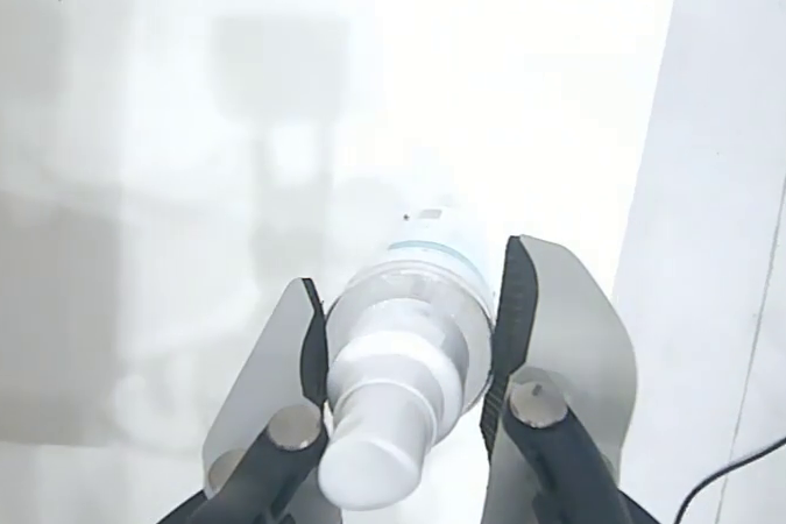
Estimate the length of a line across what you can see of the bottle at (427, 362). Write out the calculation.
Actual size ~ 3.0 cm
Edges: (330, 354), (488, 368)
Size in the image = sqrt((488 - 330)**2 + (368 - 354)**2) = 159 px
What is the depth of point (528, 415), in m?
0.09
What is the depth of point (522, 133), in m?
0.25
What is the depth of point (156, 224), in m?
0.25
